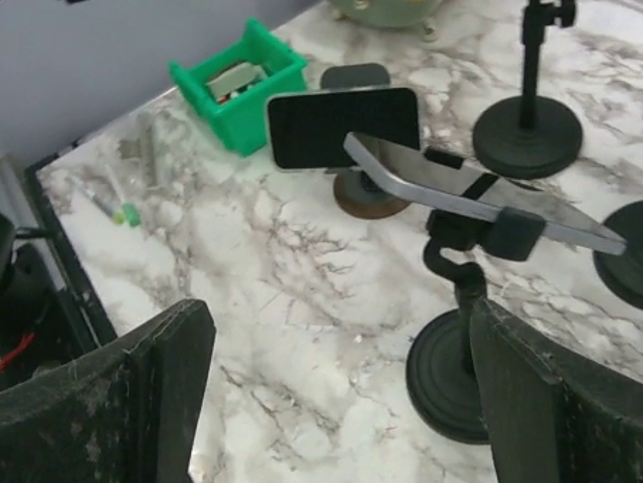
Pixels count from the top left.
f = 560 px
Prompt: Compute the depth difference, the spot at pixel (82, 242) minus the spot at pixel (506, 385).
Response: Just about 53.8 cm.

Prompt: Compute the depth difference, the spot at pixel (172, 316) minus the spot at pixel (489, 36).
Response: Just about -56.2 cm.

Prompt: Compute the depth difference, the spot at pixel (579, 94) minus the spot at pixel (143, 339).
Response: Just about 48.1 cm.

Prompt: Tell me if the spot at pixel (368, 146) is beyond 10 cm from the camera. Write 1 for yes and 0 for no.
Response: 1

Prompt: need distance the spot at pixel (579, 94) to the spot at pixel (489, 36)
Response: Somewhere around 15.6 cm.

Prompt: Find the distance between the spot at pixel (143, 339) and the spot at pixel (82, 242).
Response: Just about 58.3 cm.

